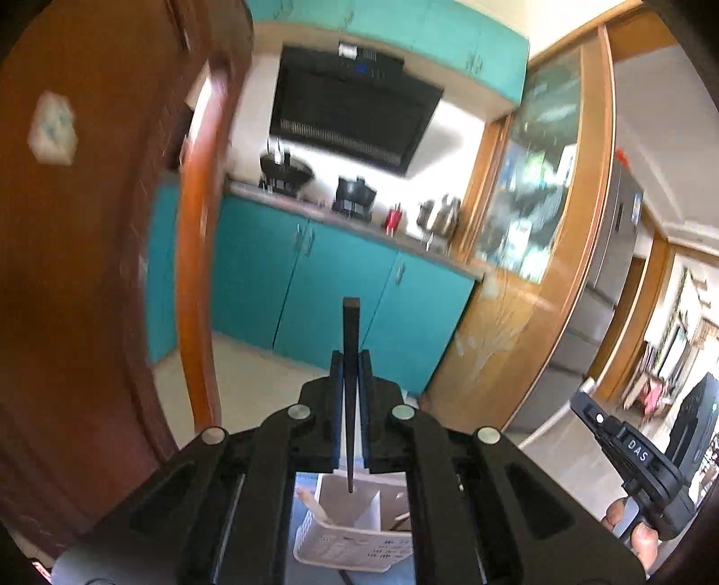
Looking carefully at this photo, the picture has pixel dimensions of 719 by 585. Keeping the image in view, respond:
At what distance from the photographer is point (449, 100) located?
137.9cm

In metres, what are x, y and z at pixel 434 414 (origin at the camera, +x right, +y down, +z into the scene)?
(0.432, 0.614, 1.229)

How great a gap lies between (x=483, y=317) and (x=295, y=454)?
124.2 centimetres

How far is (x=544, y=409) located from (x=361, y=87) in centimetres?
213.0

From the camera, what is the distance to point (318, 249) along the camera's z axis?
118.8 centimetres

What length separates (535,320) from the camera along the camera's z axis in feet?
2.560

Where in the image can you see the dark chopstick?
(351, 342)

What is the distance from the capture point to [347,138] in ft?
4.670

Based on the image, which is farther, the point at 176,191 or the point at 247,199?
the point at 247,199

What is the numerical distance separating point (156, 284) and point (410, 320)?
1.091 m

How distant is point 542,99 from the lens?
2.941ft

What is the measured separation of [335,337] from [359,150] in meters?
1.066

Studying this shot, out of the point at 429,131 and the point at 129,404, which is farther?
the point at 429,131

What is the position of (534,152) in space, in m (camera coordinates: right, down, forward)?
(0.901, -0.662, 0.979)

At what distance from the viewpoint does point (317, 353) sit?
1330mm

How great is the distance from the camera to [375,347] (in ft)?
4.339

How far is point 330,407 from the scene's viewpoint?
0.082 metres

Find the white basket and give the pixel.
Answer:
(351,545)

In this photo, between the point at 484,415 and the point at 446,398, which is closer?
the point at 484,415
